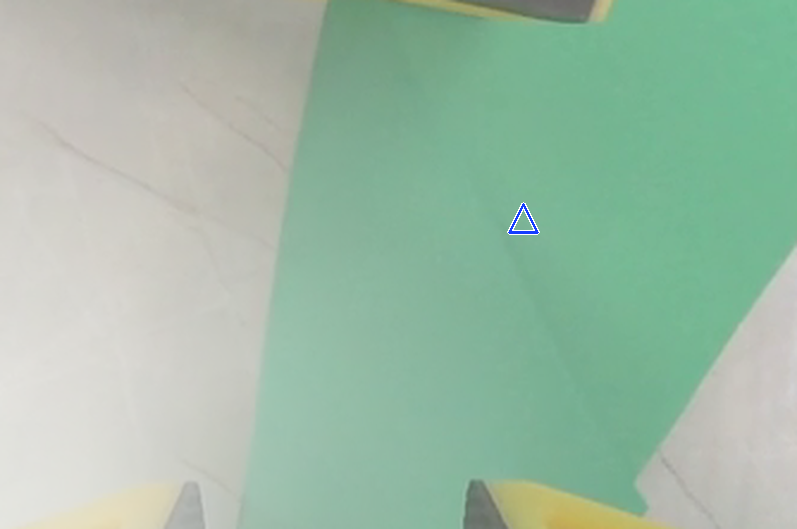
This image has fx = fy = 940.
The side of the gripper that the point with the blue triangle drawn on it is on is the right.
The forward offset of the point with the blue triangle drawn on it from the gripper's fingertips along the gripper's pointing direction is 2.6 inches.
